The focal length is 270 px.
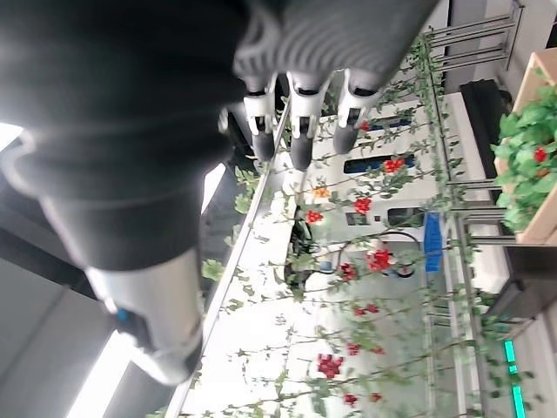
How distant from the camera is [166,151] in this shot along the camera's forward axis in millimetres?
63

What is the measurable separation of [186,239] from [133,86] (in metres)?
0.04

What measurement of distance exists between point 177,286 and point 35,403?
2430 mm

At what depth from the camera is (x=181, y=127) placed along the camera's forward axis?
0.06m

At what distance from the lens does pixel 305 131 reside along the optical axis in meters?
0.18

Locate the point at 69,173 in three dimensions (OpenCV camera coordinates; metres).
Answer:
(-0.046, -0.011, 0.064)

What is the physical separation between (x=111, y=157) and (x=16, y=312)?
2270 mm

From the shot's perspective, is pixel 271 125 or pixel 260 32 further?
pixel 271 125

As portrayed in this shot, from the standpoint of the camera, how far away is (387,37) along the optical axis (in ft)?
0.25

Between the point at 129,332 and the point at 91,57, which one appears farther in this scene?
the point at 129,332

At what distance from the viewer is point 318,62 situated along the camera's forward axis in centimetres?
8.2

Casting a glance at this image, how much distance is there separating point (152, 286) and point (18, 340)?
2.29m

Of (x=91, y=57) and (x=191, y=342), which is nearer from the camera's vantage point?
(x=91, y=57)

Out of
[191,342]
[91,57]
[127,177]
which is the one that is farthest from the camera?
[191,342]

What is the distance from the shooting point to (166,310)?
8.9 centimetres

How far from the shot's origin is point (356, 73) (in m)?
0.10

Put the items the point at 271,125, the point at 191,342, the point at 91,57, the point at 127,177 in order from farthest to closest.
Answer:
the point at 271,125, the point at 191,342, the point at 127,177, the point at 91,57

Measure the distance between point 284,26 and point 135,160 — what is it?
0.165ft

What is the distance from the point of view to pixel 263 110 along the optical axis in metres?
0.17

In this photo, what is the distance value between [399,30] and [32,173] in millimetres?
99

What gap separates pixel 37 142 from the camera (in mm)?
61

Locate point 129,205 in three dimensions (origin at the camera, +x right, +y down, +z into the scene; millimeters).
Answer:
(-35, -4, 71)

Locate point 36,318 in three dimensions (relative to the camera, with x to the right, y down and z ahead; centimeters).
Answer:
(-146.8, 61.7, 176.5)
